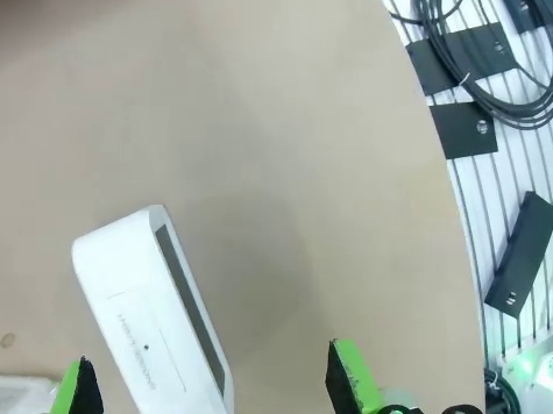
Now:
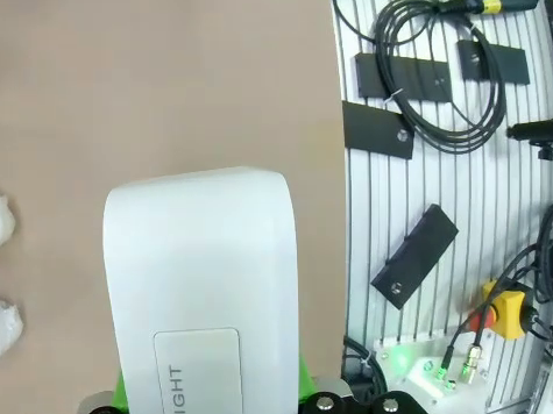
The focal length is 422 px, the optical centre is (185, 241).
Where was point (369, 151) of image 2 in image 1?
[454, 158]
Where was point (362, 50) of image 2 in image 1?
[411, 38]
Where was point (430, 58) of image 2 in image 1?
[481, 23]
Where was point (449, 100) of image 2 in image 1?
[514, 65]
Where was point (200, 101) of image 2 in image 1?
[267, 194]
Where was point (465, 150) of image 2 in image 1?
[544, 121]
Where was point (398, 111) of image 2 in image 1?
[470, 98]
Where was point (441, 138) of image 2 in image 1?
[519, 115]
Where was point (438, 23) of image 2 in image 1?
out of view
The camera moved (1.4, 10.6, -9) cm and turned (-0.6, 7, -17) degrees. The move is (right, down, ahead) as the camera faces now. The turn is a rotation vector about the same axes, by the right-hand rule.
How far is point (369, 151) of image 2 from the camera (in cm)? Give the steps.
Same point in image 1: (454, 158)
Lens distortion: too large to triangulate
Estimated depth ≈ 51.2 cm
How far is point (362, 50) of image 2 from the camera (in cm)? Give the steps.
Same point in image 1: (411, 38)
Lens distortion: too large to triangulate
Estimated depth ≈ 49.6 cm
